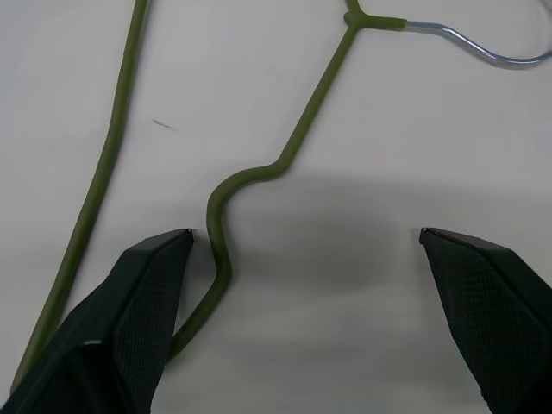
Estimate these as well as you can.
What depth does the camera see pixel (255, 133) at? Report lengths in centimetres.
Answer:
Approximately 11.0 centimetres
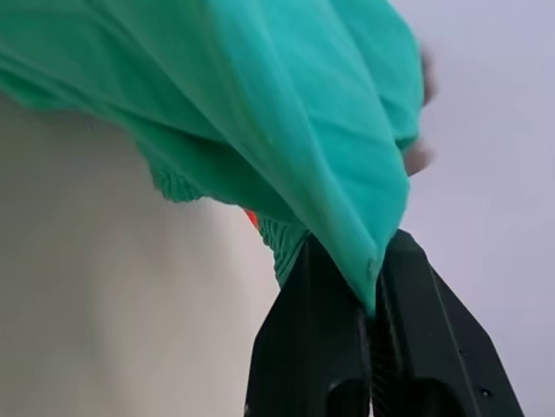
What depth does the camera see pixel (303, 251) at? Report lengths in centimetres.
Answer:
Approximately 7.2 centimetres
